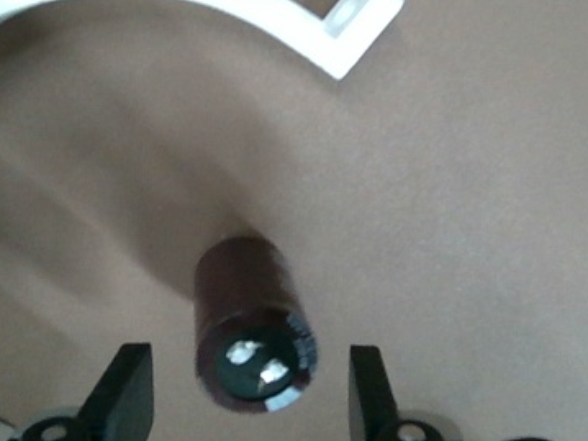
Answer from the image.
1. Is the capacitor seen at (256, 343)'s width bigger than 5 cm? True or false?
false
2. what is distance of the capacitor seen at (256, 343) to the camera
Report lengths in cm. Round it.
15 cm
